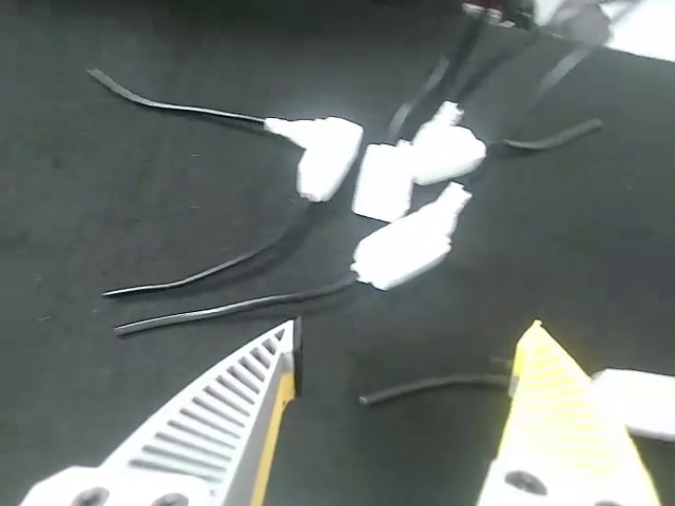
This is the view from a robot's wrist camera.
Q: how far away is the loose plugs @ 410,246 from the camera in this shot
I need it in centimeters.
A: 28.2 centimeters
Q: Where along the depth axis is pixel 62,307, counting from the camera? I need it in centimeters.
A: 25.1 centimeters
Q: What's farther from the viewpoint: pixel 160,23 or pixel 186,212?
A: Pixel 160,23
